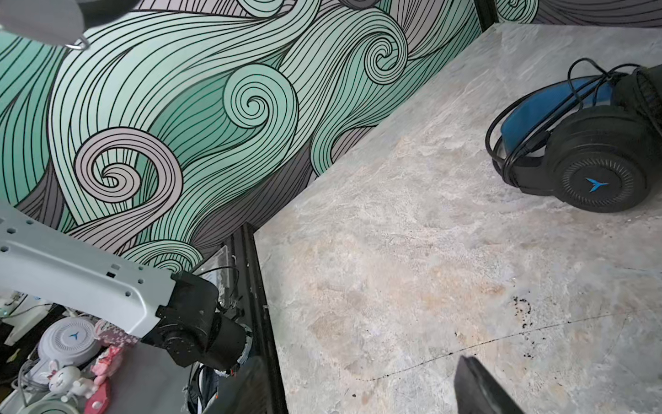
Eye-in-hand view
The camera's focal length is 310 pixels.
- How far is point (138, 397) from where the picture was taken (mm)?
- ~590 millimeters
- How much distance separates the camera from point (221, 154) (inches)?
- ~26.6 inches
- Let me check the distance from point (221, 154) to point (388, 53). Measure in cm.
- ~42.1 centimeters
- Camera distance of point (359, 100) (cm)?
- ~70.7 centimeters
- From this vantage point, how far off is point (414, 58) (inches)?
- ~27.5 inches
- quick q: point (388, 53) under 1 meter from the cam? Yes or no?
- yes
